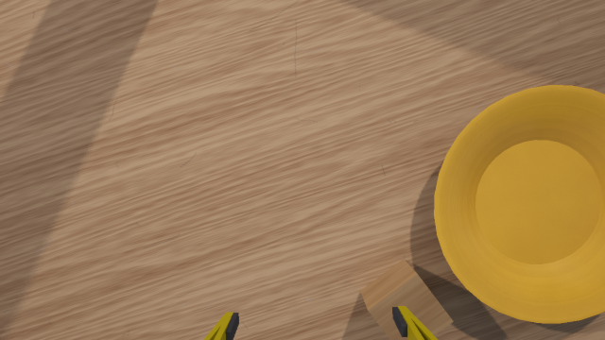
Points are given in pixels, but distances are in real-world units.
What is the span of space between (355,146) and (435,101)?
0.057 m

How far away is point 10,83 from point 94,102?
54 millimetres

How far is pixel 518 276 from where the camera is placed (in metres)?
0.227

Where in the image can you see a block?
(404, 293)

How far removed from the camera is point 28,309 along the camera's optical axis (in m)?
0.239

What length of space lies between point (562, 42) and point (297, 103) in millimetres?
170

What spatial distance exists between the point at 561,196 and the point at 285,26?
8.00 inches

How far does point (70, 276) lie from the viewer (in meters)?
0.238

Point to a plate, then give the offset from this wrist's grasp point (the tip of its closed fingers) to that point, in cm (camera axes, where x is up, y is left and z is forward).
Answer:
(528, 205), offset (3.5, -13.7, 8.5)

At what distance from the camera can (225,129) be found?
0.232m

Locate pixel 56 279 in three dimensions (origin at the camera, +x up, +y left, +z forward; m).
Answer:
(-0.071, 0.161, 0.238)

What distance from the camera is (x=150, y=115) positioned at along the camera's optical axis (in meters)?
0.232

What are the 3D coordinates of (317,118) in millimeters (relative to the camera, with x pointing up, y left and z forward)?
(33, -9, 231)

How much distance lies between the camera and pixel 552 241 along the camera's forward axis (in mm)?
230

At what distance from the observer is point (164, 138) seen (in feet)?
0.764

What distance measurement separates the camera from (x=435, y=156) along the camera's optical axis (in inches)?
9.13
